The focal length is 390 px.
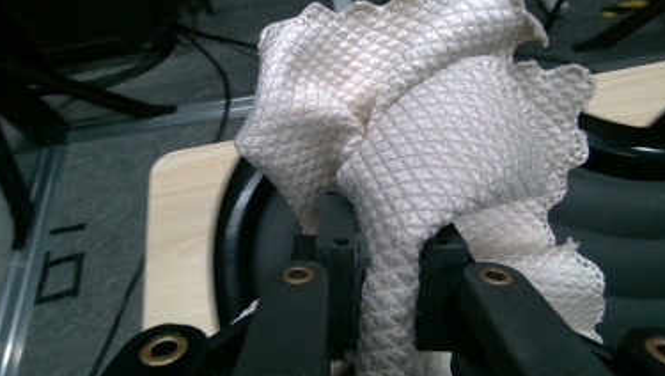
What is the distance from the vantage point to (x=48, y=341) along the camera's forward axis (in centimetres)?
92.9

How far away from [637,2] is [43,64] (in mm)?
1959

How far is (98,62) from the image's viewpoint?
1.372 m

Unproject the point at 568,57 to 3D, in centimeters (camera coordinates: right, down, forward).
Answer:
(77.1, -42.6, 124.3)

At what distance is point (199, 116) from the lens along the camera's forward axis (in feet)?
4.102

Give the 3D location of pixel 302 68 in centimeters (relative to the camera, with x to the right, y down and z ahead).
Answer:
(-0.8, -3.2, 10.5)

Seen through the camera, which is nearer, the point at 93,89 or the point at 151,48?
the point at 93,89

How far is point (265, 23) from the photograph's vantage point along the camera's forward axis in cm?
145.5

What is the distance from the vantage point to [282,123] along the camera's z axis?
0.102 meters

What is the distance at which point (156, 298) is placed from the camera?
12.70 inches

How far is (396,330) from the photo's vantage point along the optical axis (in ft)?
0.261

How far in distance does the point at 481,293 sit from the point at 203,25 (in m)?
1.620

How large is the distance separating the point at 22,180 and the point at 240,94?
660 mm

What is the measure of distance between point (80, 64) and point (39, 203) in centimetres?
53.1

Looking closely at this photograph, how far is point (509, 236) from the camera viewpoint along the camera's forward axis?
0.097 metres

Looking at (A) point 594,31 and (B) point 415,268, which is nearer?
(B) point 415,268

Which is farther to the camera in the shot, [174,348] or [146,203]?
[146,203]

